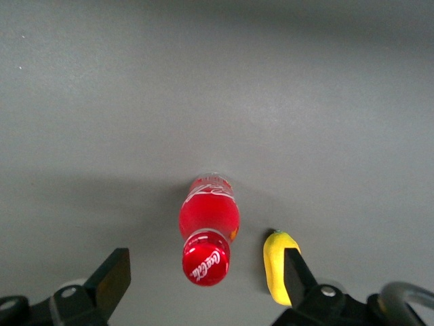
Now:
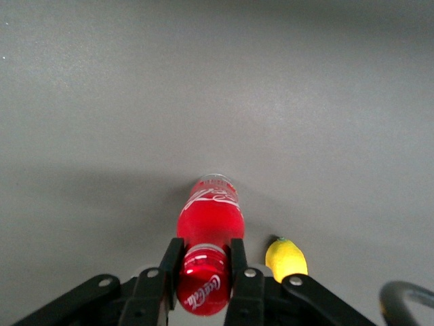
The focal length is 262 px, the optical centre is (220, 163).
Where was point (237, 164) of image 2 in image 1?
[236, 162]
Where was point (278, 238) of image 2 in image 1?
[274, 230]
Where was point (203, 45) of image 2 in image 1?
[202, 54]
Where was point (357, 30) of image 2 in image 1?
[344, 38]
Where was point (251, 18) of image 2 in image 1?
[246, 28]
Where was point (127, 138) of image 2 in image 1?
[133, 140]
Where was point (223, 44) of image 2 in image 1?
[221, 52]
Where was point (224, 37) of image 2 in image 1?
[222, 45]
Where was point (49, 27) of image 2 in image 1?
[62, 39]
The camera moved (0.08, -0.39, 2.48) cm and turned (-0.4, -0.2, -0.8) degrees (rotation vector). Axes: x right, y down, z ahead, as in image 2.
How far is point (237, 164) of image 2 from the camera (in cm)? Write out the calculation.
Match in image 1: (236, 162)
Lens distortion: small
Corrected for the turn = (236, 162) rotated by (0.4, 0.2, 0.8) degrees = (237, 160)
Disparity in y = 160 − 164 = -4 px, too small to triangulate
Depth by eye ≈ 30.3 cm
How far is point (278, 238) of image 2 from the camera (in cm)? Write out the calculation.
Match in image 1: (274, 230)
Lens distortion: small
Corrected for the turn = (274, 230) rotated by (0.4, 0.2, 0.8) degrees = (274, 229)
Disparity in y = 229 − 238 = -9 px, too small to triangulate
Depth by eye ≈ 31.5 cm
